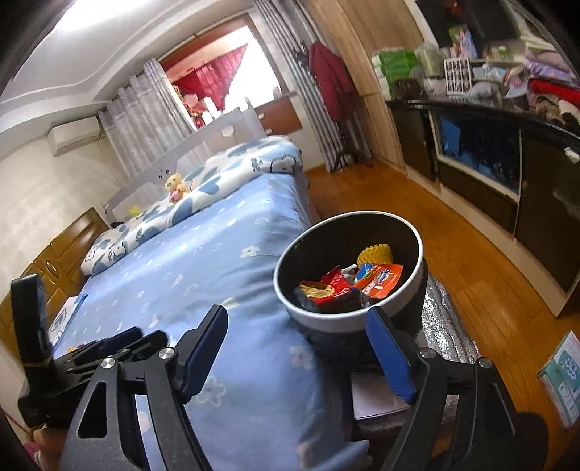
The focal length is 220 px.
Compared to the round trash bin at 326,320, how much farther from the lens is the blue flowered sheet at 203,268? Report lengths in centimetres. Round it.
27 cm.

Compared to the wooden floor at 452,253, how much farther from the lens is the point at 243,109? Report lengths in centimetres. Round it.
60 cm.

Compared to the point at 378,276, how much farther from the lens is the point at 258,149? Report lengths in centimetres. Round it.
89 cm.

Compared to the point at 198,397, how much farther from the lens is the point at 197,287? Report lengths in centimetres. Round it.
20 cm.

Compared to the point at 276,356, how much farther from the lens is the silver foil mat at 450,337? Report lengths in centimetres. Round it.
15 cm.

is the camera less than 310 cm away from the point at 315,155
Yes.

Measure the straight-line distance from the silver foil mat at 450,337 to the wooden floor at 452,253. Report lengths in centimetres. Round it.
56 cm.

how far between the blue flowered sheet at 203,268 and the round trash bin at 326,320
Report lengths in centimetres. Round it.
37 cm.

